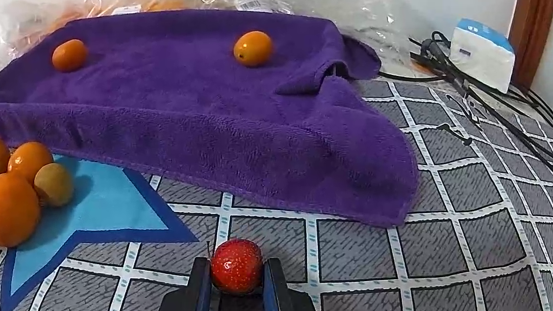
If someone slid the purple towel at (161, 99) over to the red strawberry at (237, 262), would it travel up or down in the frame? Format: JSON Answer: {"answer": "down"}
On screen, must the purple towel at (161, 99) move down or up to reach the grey checked cover at (480, 275)? Format: JSON Answer: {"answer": "down"}
Does the purple towel at (161, 99) have to move farther from or closer to the camera to get to the grey checked cover at (480, 275)? Format: JSON Answer: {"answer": "closer"}
